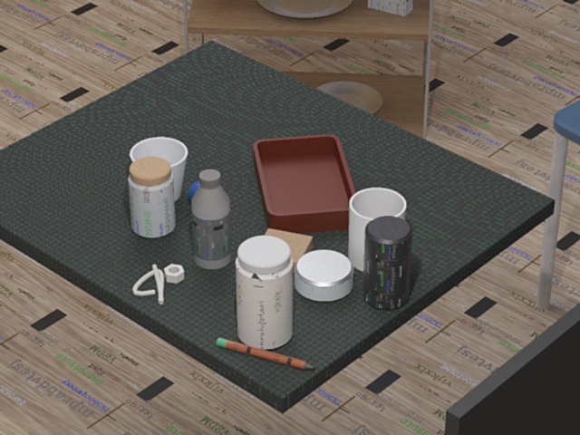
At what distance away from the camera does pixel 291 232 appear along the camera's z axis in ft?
8.227

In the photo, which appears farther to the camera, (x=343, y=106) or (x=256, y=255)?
(x=343, y=106)

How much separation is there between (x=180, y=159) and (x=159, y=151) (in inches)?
1.51

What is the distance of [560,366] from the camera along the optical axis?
2117 mm

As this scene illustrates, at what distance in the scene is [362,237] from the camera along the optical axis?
240.1 centimetres

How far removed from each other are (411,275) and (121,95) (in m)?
0.684

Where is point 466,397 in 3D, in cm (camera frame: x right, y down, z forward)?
(21.0, 21.4, 198.5)

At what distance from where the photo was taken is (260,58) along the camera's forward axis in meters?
4.318

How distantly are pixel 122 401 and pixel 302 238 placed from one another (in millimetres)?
908

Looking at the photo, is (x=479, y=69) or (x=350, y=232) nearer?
(x=350, y=232)

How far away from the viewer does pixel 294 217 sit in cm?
249.3

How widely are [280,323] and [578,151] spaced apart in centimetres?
185.6

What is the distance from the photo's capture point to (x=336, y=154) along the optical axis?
266.0 centimetres

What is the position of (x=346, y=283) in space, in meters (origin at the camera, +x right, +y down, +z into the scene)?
(0.080, 0.093, 2.369)

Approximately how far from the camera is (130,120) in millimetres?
2770

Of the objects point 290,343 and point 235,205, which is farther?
point 235,205

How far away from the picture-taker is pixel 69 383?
10.767 feet
